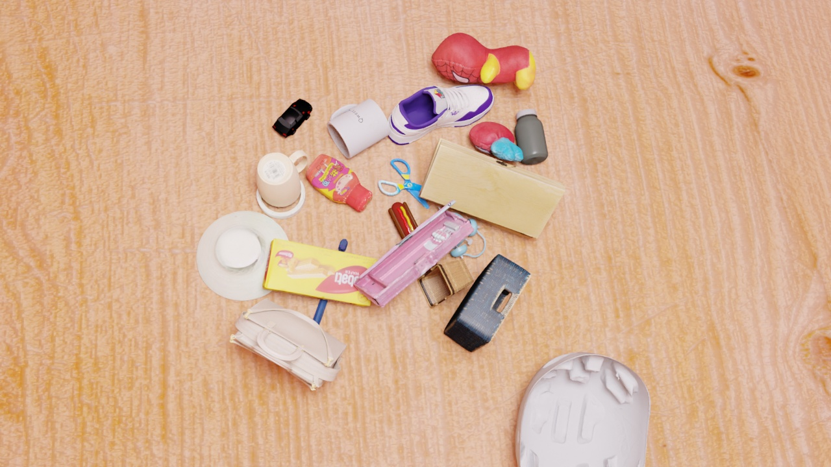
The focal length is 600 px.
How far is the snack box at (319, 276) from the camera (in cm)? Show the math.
Edge pixels: (263, 282), (370, 301)
Physical size ≈ 20.2 cm
Size in the image = √((370 − 263)² + (301 − 282)²) = 109 px
Depth = focal length × physical size / size in the image = 600 × 20.2 / 109 = 111.2 cm
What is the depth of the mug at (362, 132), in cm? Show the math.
Edge pixels: (333, 140), (382, 111)
Physical size ≈ 11.6 cm
Size in the image = √((382 − 333)² + (140 − 111)²) = 57 px
Depth = focal length × physical size / size in the image = 600 × 11.6 / 57 = 122.1 cm
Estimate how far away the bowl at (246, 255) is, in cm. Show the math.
Edge pixels: (199, 240), (287, 239)
Physical size ≈ 16.5 cm
Size in the image = √((287 − 199)² + (240 − 239)²) = 88 px
Depth = focal length × physical size / size in the image = 600 × 16.5 / 88 = 112.5 cm
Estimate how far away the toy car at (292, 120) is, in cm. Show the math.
Edge pixels: (308, 102), (279, 134)
Physical size ≈ 8.7 cm
Size in the image = √((308 − 279)² + (134 − 102)²) = 43 px
Depth = focal length × physical size / size in the image = 600 × 8.7 / 43 = 121.4 cm
